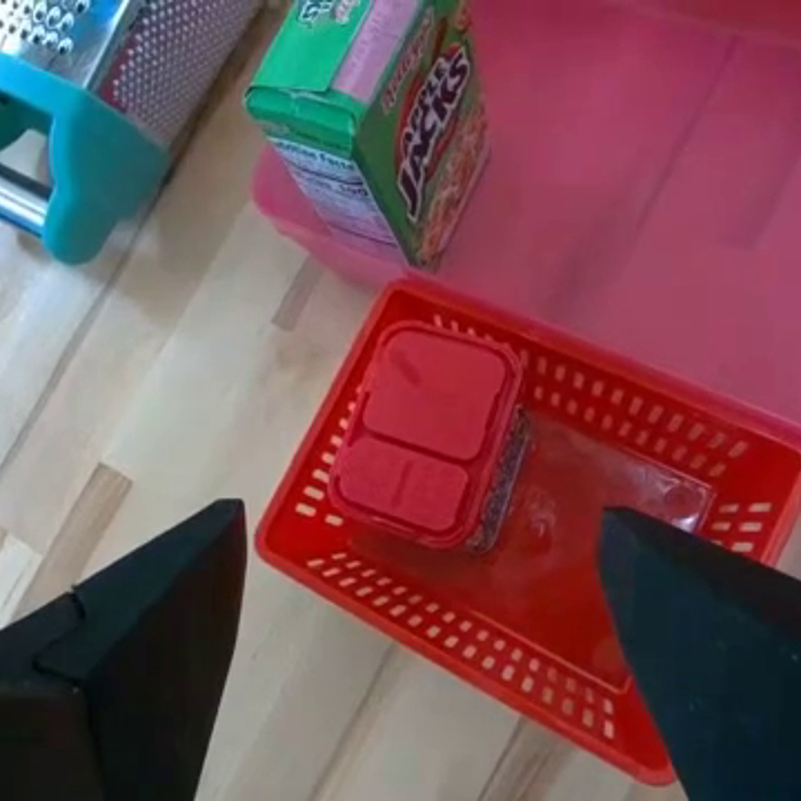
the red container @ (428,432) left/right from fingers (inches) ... right by 0.4
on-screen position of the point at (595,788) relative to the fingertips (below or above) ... below
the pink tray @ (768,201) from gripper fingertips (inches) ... 10.3
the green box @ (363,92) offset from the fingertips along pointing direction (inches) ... 5.2
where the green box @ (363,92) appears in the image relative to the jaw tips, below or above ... above
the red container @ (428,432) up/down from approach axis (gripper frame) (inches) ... down by 1.0
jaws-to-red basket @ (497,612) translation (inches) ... right by 1.7, down by 4.6, forward by 5.6
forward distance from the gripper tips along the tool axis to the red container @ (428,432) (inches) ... 4.2
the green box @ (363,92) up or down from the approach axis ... up
